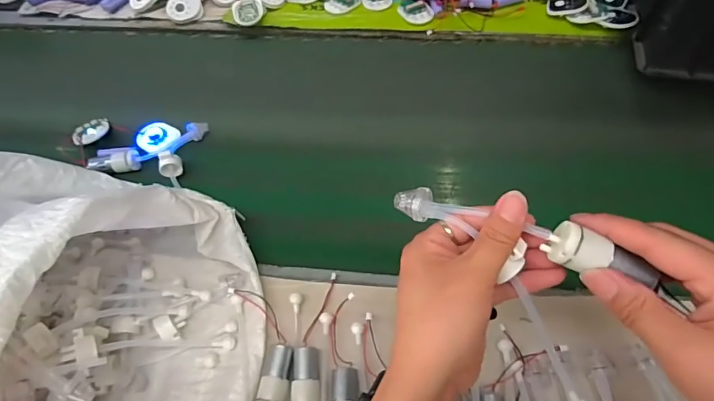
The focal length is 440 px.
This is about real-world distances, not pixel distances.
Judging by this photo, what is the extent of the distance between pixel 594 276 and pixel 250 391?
0.315 meters

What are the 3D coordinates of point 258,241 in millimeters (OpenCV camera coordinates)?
(-136, 57, 610)

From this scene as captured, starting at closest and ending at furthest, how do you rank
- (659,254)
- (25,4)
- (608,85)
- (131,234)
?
(659,254) < (131,234) < (608,85) < (25,4)

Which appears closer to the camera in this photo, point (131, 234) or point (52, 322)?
point (52, 322)

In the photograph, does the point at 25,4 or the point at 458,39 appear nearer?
the point at 458,39

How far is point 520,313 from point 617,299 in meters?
0.201

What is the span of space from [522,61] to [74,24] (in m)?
0.767

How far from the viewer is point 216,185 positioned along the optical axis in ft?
1.968

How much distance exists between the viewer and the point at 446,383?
0.259 metres

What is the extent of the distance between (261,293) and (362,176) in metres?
0.285

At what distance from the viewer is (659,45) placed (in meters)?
0.589

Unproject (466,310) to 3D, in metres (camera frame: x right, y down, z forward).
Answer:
(0.064, 0.064, 0.257)

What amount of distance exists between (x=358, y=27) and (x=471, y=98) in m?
0.219

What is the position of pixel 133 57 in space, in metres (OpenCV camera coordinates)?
(-0.378, -0.242, 0.747)

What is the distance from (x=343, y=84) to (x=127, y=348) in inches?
18.48

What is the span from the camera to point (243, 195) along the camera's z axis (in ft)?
2.021

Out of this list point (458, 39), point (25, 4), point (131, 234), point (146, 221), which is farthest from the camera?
point (25, 4)

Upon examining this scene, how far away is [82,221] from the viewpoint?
338 mm

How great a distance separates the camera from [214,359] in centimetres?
43.7

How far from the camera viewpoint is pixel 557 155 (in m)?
0.593

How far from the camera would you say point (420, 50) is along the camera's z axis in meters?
0.694

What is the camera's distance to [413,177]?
26.44 inches

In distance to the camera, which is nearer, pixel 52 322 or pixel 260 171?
pixel 52 322
